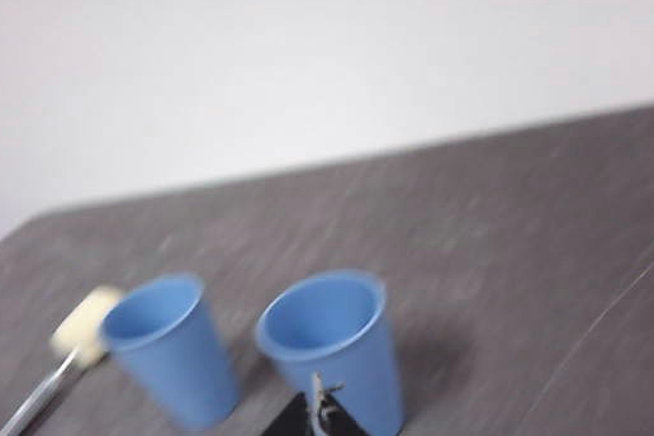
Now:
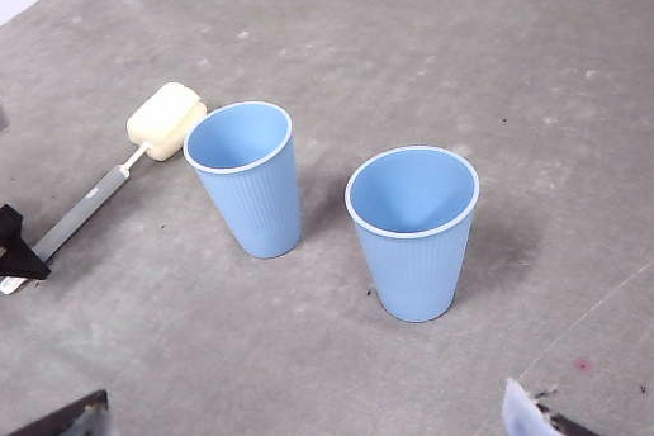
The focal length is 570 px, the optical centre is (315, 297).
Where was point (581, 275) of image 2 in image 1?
[520, 365]
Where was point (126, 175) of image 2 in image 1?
[56, 384]
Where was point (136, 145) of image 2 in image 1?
[65, 356]
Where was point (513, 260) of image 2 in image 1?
[452, 368]
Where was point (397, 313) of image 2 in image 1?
out of view
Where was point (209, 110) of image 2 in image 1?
hidden
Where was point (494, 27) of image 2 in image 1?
[383, 189]
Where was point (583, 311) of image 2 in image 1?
[534, 397]
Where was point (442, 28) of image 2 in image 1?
[339, 200]
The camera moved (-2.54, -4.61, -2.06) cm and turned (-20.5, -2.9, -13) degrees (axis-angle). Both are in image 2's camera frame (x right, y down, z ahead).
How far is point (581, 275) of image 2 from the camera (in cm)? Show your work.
Match in image 1: (520, 365)
Lens distortion: small
Without the rotation = (520, 365) rotated by (20.5, 2.9, 13) degrees = (557, 209)
Parallax in y = 209 - 275 = -66 px
Pixels from centre = 209 - 297 = -88 px
Depth = (focal length × move down - pixels from centre × move ahead) / parallax = (570 × (-4.61) - (-88) × (-2.06)) / (-66) = (-2627.7 - 181.28) / (-66) = -2808.98 / (-66) = 42.6 cm
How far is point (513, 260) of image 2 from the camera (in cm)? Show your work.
Match in image 1: (452, 368)
Lens distortion: small
Without the rotation = (452, 368) rotated by (20.5, 2.9, 13) degrees = (488, 196)
Parallax in y = 196 - 260 = -64 px
Pixels from centre = 196 - 297 = -101 px
Depth = (focal length × move down - pixels from centre × move ahead) / parallax = (570 × (-4.61) - (-101) × (-2.06)) / (-64) = (-2627.7 - 208.06) / (-64) = -2835.76 / (-64) = 44.3 cm
